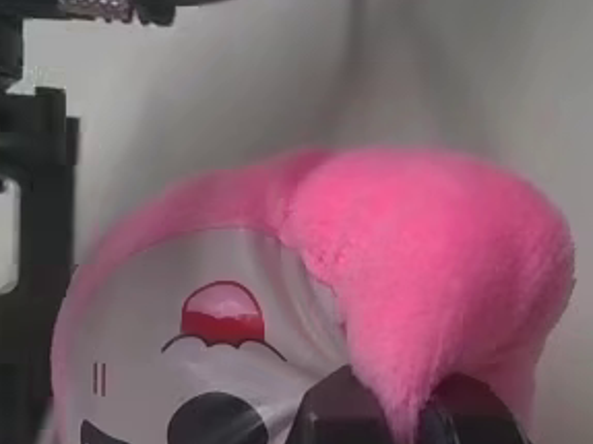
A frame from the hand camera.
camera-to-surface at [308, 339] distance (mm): 104
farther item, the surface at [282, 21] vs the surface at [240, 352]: surface at [282, 21]
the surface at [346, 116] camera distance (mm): 224
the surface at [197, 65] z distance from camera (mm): 259
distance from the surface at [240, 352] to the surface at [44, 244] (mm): 64
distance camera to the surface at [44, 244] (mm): 158
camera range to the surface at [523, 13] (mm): 229
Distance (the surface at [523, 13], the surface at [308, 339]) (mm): 156
